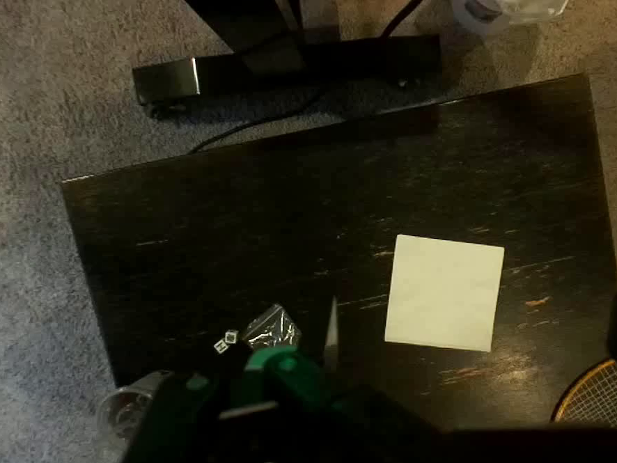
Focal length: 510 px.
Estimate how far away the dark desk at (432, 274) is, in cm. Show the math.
Physical size ~ 80.6 cm
Edges: (103, 342), (612, 238)
Size in the image = sqrt((612 - 103)**2 + (342 - 238)**2) = 520 px
Distance from the camera = focal length * physical size / size in the image = 510 * 80.6 / 520 = 79.0 cm
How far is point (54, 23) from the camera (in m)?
1.129
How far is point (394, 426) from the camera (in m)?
0.089
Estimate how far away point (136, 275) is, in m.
0.781
